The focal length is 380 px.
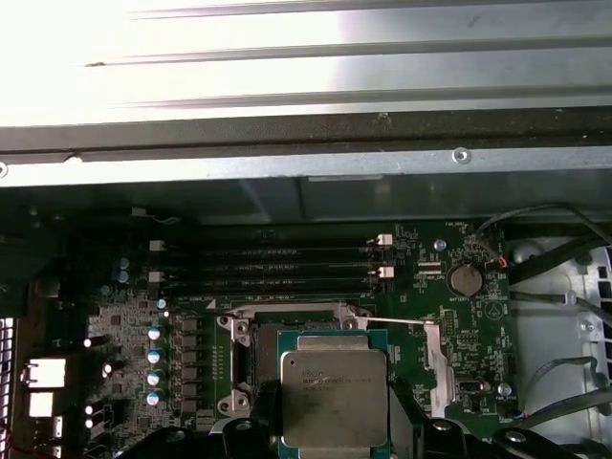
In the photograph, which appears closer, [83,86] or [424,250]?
[424,250]

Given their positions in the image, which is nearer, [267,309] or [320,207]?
[320,207]

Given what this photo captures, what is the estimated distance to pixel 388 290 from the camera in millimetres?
241

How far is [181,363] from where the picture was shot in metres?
0.249

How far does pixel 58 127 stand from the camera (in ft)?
0.373

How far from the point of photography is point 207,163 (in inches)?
4.39

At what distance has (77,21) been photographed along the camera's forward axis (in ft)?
1.021

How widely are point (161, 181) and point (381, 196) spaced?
0.111 meters

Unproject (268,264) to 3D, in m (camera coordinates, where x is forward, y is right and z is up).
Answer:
(0.256, -0.024, -0.020)

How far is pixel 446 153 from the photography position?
11.0cm

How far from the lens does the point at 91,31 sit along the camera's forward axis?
1.016 feet

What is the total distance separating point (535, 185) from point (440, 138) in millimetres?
89

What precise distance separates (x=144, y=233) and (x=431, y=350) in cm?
19.8

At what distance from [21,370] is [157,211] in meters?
0.125

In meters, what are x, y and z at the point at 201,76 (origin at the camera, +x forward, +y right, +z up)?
(0.300, -0.082, 0.126)

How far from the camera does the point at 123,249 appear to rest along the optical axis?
26.0 cm

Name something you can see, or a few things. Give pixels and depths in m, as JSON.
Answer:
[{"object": "cpu", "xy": [335, 397], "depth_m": 0.132}]

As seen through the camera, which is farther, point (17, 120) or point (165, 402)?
point (17, 120)
